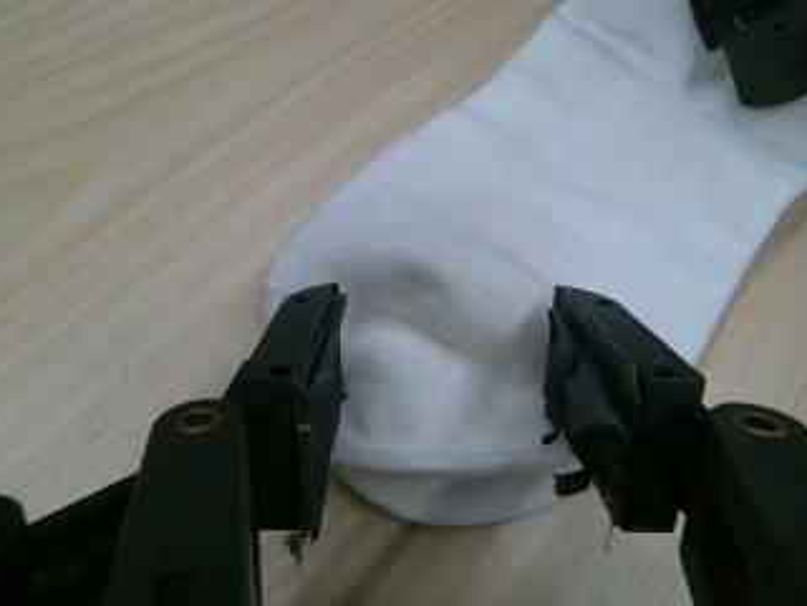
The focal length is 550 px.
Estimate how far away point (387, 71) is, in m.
0.162
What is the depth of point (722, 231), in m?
0.133
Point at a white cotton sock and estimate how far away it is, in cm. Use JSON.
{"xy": [598, 180], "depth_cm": 13.8}
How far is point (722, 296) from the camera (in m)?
0.125
